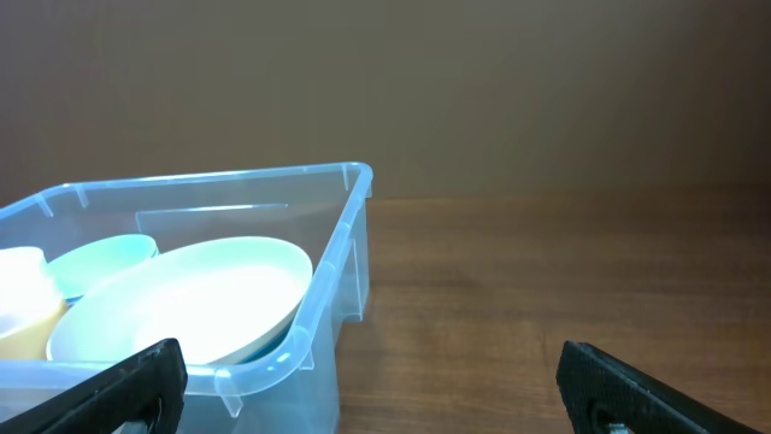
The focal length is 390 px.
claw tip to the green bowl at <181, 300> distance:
354 mm
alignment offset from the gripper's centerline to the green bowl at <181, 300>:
200 mm left, 165 mm down
